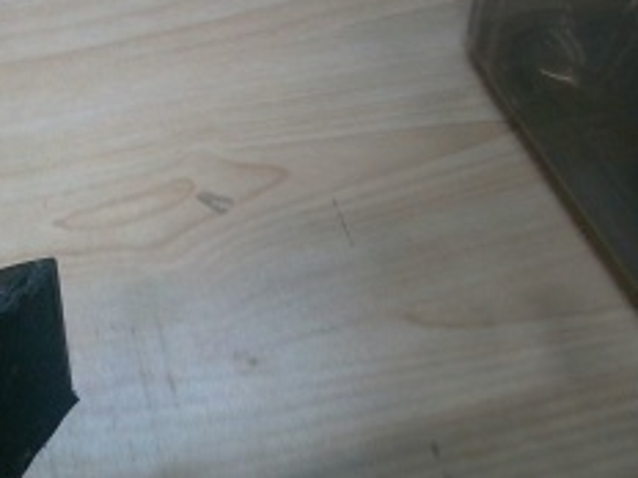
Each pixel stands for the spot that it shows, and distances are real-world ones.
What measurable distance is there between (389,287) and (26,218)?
0.095 meters

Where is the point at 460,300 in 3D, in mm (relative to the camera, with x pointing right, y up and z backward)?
(35, -15, -148)

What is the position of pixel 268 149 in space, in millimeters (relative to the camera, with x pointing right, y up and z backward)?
(-15, 25, -170)

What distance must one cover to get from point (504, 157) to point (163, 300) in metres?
0.103

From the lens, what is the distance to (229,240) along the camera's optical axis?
153 millimetres

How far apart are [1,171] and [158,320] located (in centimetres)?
6.5

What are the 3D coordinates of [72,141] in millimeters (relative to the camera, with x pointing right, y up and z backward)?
(-70, 27, -167)

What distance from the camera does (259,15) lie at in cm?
20.1

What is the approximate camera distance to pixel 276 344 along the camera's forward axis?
0.454 ft

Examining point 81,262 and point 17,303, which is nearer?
point 17,303

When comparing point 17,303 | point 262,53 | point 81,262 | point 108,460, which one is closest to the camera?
point 17,303

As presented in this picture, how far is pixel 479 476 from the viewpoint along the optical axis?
0.126 meters

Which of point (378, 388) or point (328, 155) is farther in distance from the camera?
point (328, 155)

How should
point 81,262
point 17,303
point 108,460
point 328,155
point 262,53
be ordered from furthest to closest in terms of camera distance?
point 262,53
point 328,155
point 81,262
point 108,460
point 17,303

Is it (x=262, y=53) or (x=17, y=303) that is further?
(x=262, y=53)

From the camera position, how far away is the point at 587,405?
136 millimetres

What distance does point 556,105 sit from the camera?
17.4 centimetres

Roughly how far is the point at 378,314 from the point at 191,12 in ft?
0.402

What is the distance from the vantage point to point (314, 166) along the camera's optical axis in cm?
16.7

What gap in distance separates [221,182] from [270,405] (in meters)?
0.063

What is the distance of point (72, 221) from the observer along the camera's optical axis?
0.503ft

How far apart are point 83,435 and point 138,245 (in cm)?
4.8

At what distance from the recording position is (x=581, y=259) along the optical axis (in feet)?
0.514
